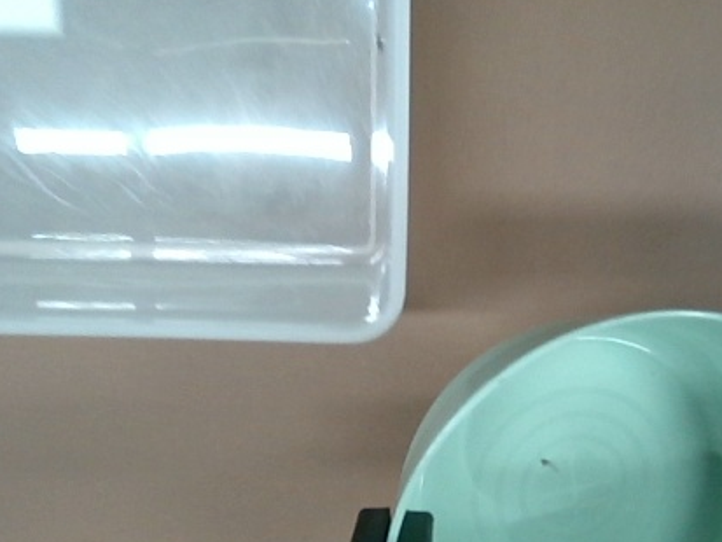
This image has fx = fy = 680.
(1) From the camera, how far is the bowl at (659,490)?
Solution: around 7.2 inches
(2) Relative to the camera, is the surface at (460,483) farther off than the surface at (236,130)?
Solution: no
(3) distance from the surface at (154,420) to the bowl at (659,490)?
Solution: around 8.4 inches
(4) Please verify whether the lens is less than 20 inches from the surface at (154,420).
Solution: yes
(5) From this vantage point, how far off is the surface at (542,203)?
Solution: around 10.8 inches
